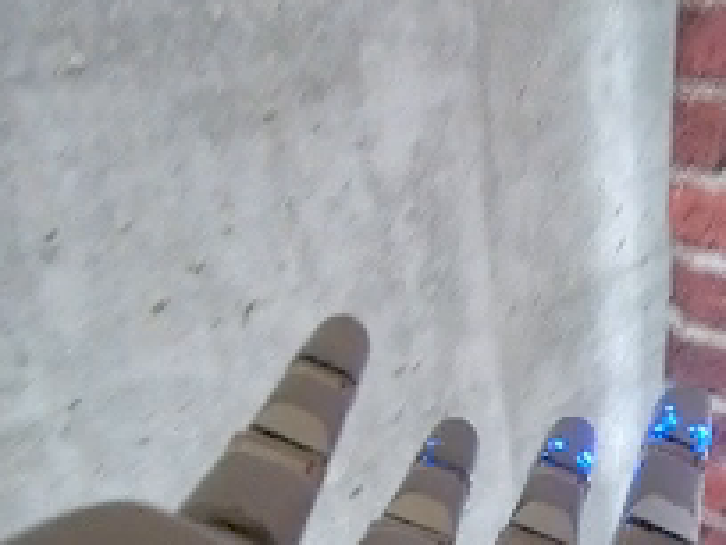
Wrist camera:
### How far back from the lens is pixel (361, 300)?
578 mm

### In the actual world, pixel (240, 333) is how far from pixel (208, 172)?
88 mm

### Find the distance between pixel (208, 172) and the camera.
500 mm

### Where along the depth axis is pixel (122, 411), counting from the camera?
481 mm

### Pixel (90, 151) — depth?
460 mm

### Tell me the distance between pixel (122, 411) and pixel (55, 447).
37 mm

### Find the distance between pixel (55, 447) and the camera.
461 mm

